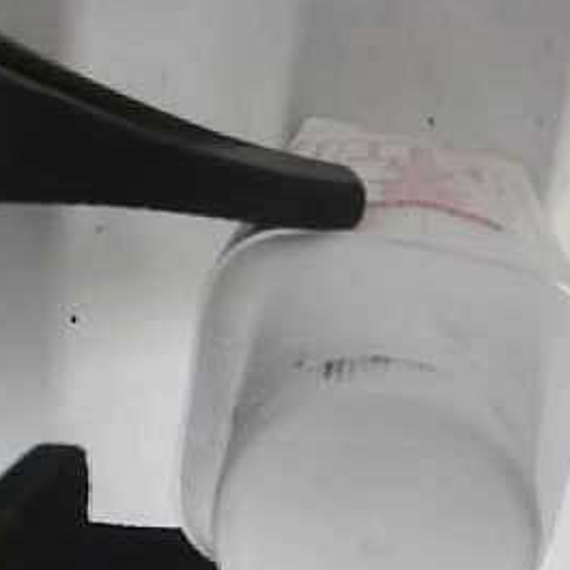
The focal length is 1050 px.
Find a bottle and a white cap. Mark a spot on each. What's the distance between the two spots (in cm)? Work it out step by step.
Bottle: at (396, 371), depth ≈ 12.5 cm
White cap: at (377, 519), depth ≈ 12.2 cm
Gap across the image ≈ 1.7 cm
Depth gap = 12.5 - 12.2 = 0.3 cm
Straight-line distance = √(gap across the image² + depth gap²) = √(1.7² + 0.3²) = 1.7 cm
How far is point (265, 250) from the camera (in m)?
0.143
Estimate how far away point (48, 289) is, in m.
0.253
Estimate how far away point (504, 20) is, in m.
0.224
